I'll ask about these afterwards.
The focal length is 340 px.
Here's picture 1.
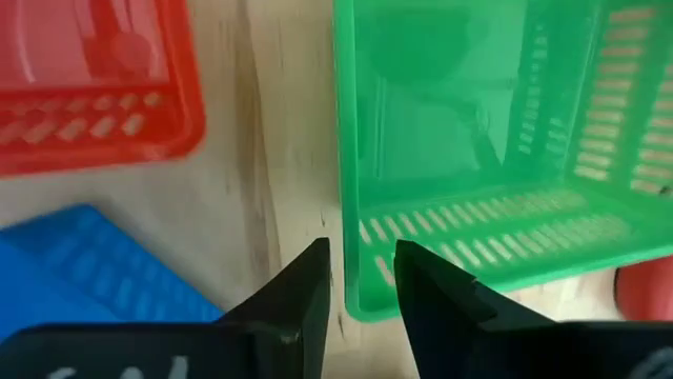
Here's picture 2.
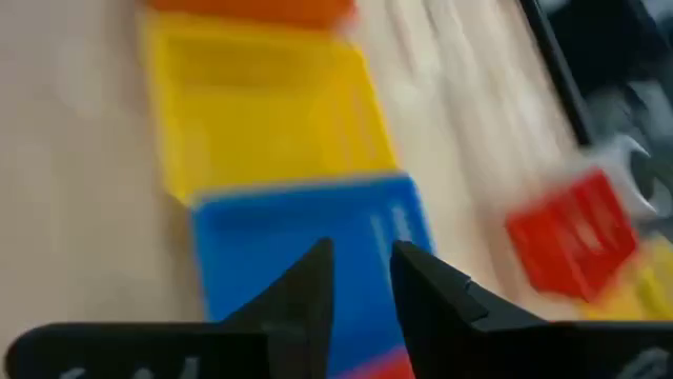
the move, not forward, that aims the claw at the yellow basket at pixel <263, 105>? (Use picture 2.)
Move 6.9 cm to the left and 2.3 cm up.
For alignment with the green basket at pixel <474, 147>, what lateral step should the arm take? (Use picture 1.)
6.1 cm to the right to line up with the green basket at pixel <474, 147>.
